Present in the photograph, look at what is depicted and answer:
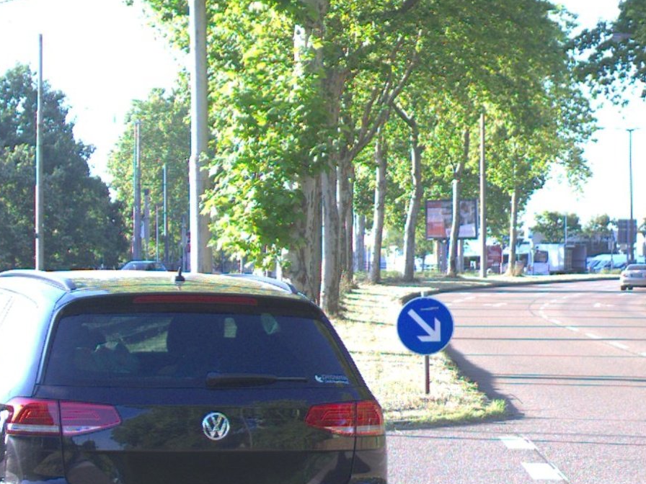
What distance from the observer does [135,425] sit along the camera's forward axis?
945 centimetres

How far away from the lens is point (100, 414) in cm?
948

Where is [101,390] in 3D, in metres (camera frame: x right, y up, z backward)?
(-0.85, -0.57, -9.44)

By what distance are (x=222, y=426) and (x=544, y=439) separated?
12.4 meters

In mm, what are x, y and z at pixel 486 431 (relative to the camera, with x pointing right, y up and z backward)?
(1501, -1736, -22684)

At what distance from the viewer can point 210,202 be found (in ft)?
124

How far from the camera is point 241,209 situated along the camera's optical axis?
35690 millimetres

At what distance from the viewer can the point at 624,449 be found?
68.1 feet

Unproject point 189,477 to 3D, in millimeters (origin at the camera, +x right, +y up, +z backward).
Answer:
(-510, -901, -9501)

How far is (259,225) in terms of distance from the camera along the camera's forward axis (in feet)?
117

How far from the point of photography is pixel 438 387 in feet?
88.6

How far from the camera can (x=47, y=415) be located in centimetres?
954

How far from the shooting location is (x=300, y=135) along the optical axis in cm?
3612
